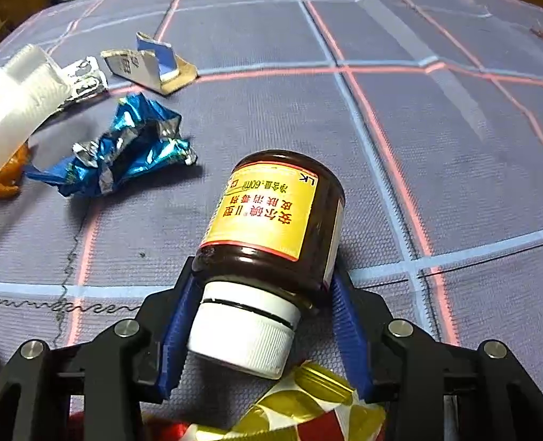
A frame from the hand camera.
Euclidean the blue foil wrapper at column 126, row 152–the orange peel at column 7, row 177 (inches): 4
Euclidean the purple tablecloth at column 450, row 146–the brown medicine bottle at column 275, row 236 (inches): 6
Euclidean the spot at column 113, row 359–the spot at column 204, row 353 (inches): 1
